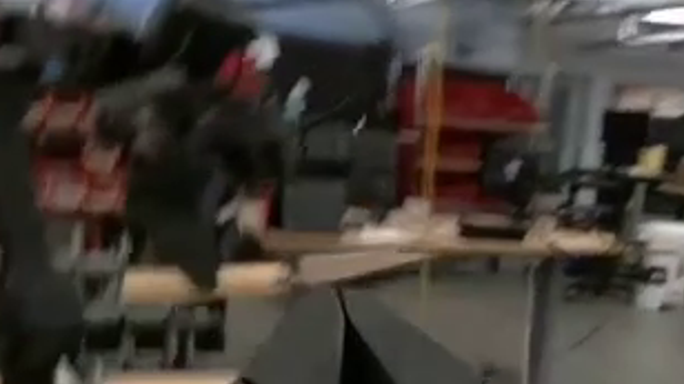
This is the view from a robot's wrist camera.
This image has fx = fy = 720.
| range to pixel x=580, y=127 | 18.5 ft |
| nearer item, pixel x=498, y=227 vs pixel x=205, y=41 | pixel x=205, y=41 |
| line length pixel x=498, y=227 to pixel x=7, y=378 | 8.2 ft |
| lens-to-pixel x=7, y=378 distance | 2.1 ft |
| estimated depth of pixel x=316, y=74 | 17.1 ft |
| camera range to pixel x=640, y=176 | 18.2 ft |
